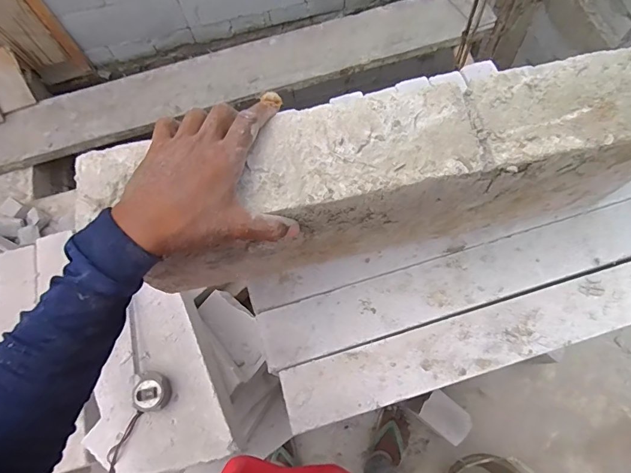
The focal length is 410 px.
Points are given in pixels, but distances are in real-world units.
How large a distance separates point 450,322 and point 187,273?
32.4 centimetres

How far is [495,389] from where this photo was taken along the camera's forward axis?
4.358 feet

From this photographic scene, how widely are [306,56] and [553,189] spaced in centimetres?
152.3

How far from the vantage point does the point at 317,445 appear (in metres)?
1.304

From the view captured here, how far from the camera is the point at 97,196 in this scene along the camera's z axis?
1.231ft

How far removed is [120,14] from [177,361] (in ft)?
5.438

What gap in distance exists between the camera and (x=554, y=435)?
4.400 feet

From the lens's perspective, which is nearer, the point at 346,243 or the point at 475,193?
the point at 475,193

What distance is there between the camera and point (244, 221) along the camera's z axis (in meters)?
0.343

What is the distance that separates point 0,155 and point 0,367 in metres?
1.872

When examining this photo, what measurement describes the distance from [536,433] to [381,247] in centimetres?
126.8

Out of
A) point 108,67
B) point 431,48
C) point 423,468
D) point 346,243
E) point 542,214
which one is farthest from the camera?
point 108,67

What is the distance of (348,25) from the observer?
1790mm

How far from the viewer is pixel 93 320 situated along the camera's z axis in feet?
1.051

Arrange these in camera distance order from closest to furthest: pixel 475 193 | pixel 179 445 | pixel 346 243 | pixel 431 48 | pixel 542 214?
pixel 475 193, pixel 346 243, pixel 542 214, pixel 179 445, pixel 431 48

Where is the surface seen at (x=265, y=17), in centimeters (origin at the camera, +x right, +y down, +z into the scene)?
(-23.5, -104.9, 197.3)

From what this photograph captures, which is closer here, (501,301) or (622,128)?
(622,128)

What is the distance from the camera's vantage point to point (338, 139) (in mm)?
376

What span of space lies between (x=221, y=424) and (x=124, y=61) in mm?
1900

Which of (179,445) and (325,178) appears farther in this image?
(179,445)

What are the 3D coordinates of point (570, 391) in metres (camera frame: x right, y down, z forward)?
(0.866, 0.525, 1.332)

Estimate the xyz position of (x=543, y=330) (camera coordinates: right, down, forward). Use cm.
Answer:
(28.5, 11.8, 49.3)

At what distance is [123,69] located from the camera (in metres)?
2.077
